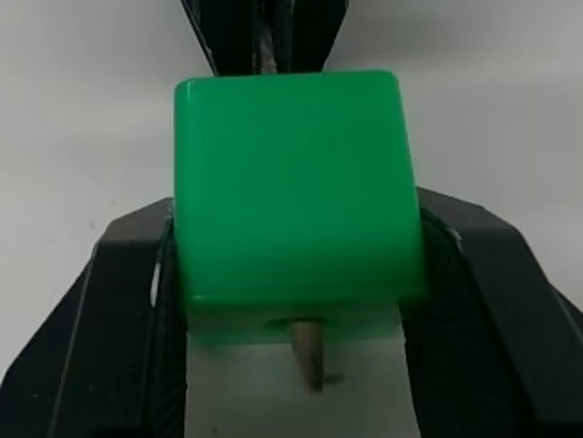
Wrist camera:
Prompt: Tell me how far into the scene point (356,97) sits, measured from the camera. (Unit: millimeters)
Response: That's 84mm.

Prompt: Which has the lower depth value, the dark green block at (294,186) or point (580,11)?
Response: I'd say the dark green block at (294,186).

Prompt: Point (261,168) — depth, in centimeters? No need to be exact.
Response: Roughly 8cm.

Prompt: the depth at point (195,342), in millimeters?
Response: The camera is 99mm from point (195,342).

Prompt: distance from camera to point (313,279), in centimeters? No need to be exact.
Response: I'd say 8cm.

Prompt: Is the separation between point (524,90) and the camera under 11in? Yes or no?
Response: yes

